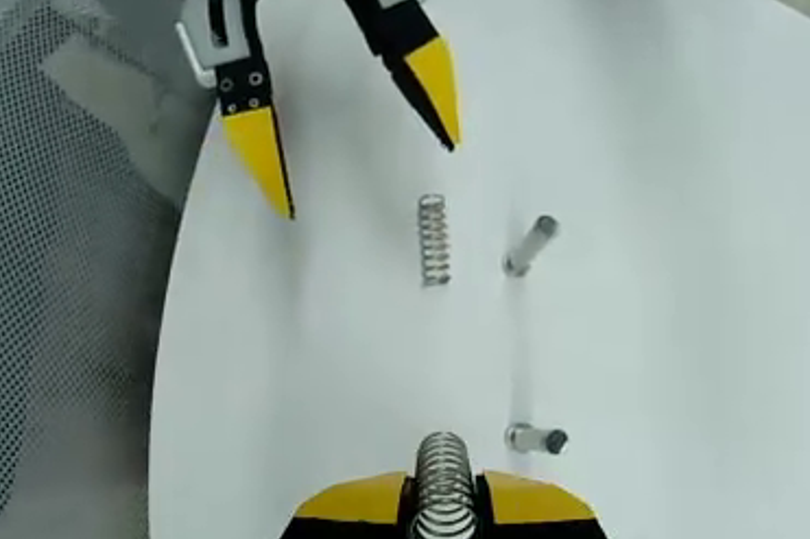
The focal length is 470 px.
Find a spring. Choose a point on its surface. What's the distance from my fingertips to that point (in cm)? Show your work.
Where the fingertips would meet: pixel (441, 491), depth ≈ 12.5 cm
Spring: pixel (433, 219), depth ≈ 27.0 cm
Ahead = object depth - fingertip depth = 27.0 - 12.5 = 14.5 cm
Right of the fingertips ≈ -0.1 cm
Down from the fingertips ≈ -9.7 cm
Straight-line distance = √(ahead² + right² + down²) = √(14.5² + (-0.1)² + (-9.7)²) = 17.4 cm
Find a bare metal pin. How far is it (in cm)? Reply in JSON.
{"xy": [520, 260], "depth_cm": 25.0}
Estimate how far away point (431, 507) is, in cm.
10.5
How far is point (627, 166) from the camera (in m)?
0.301
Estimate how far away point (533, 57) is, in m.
0.325
